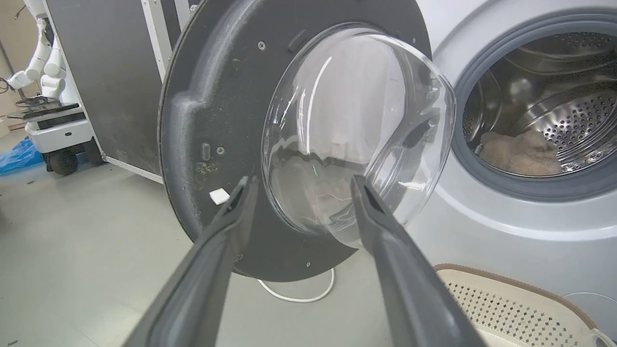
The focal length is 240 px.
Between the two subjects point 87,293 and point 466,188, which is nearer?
point 466,188

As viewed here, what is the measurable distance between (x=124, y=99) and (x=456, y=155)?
3.894ft

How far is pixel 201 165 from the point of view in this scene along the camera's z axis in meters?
0.214

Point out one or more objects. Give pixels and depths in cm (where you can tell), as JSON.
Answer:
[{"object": "black wheeled case", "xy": [111, 82]}, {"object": "door", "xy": [207, 116], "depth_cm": 20.8}]

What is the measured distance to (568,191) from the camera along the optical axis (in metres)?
0.420

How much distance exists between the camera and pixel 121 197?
4.069 ft

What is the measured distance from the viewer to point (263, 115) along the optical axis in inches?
9.46

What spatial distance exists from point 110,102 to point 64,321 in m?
0.848

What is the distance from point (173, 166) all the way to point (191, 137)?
30mm

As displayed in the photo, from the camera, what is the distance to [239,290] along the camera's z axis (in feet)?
2.274

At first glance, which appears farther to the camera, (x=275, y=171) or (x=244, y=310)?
(x=244, y=310)

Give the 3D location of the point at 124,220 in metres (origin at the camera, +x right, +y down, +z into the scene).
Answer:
(-0.826, 0.239, 1.051)

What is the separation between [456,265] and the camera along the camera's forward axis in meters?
0.524

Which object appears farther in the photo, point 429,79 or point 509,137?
point 509,137

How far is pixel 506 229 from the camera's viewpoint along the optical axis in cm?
49.8

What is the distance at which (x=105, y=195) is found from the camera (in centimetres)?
128.4

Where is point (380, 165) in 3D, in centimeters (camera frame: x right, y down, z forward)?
(9.5, -0.4, 30.2)

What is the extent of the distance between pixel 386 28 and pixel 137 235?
112.4 cm
